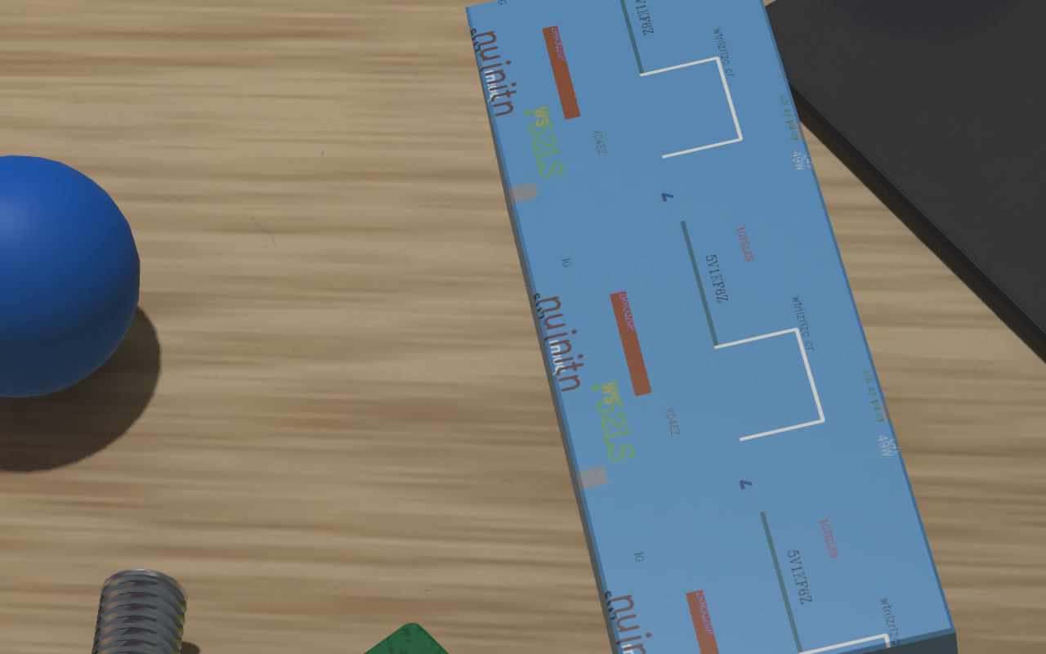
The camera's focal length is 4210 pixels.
Q: Estimate depth: the spot at pixel <406, 211>.
A: about 102.1 centimetres
Q: How much distance separates the camera from the spot at pixel <464, 57>?
A: about 105.2 centimetres
Q: Which is closer to the camera if you compare the spot at pixel <557, 309> and the spot at pixel <332, 37>?
A: the spot at pixel <557, 309>
Q: Looking at this photo, is the spot at pixel <27, 42> or the spot at pixel <783, 492> farther from where the picture was taken?
A: the spot at pixel <27, 42>
Q: Depth estimate for the spot at pixel <422, 524>, please.
A: about 95.9 centimetres
Q: Measure how far the spot at pixel <464, 57> and the spot at pixel <332, 37> are from each other.
A: about 3.6 centimetres
